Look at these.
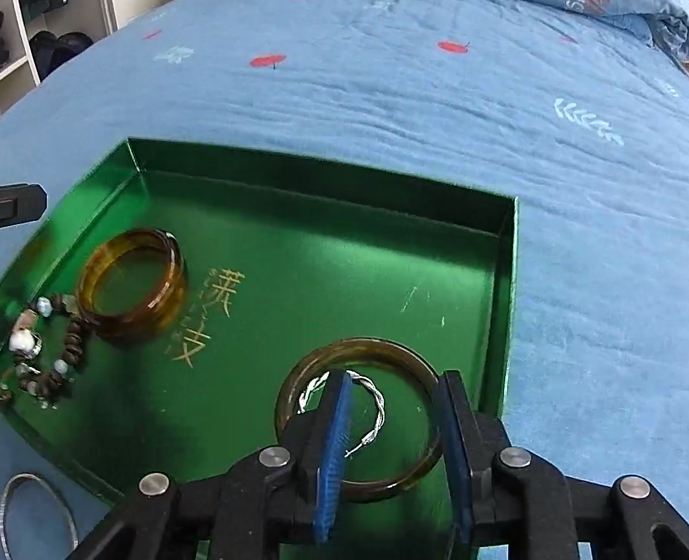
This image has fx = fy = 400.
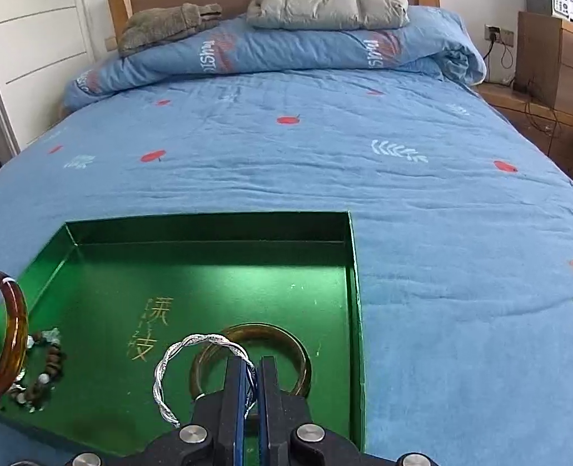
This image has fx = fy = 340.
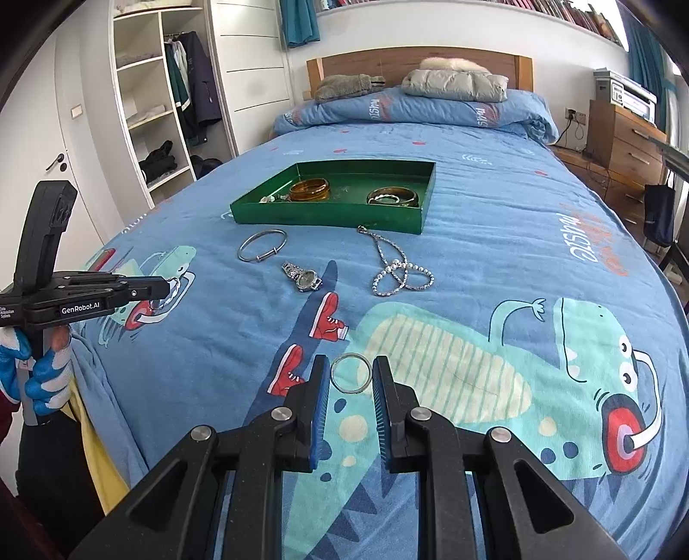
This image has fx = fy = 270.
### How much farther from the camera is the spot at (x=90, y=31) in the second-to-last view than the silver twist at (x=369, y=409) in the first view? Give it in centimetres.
128.5 cm

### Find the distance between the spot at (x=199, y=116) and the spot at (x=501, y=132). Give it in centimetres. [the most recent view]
162.9 cm

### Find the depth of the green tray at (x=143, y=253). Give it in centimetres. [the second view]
31.1 cm

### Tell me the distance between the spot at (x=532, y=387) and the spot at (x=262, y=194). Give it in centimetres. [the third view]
48.9 cm

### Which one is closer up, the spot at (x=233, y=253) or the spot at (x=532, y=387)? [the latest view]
the spot at (x=532, y=387)

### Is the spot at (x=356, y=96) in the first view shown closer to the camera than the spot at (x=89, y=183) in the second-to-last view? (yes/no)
yes

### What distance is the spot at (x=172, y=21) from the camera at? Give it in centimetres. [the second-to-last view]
102.7 cm

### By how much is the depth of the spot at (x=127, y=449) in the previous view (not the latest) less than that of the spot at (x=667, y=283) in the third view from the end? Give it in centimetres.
5.4 cm

